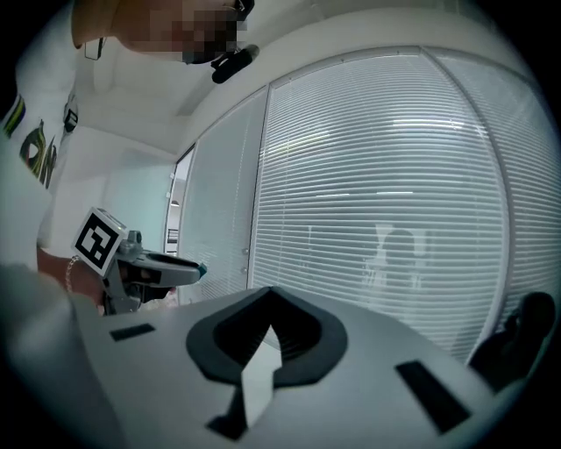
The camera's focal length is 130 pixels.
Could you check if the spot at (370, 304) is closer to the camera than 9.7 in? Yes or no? No.
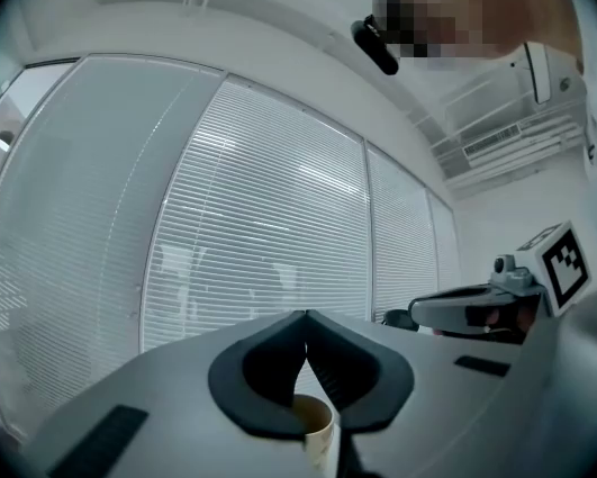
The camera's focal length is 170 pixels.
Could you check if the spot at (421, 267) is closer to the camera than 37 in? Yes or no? No.
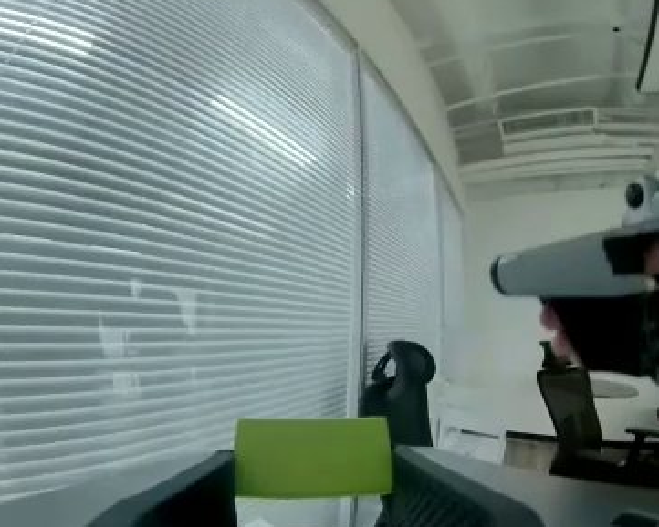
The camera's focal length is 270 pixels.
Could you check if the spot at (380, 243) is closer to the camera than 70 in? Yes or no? Yes.
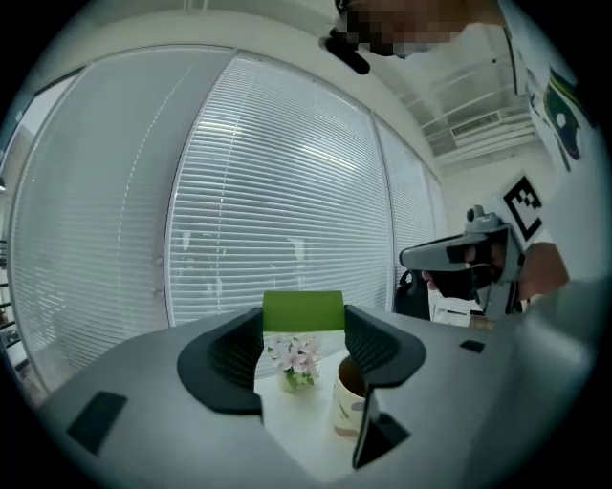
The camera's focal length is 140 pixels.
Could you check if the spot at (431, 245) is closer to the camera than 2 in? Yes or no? No.
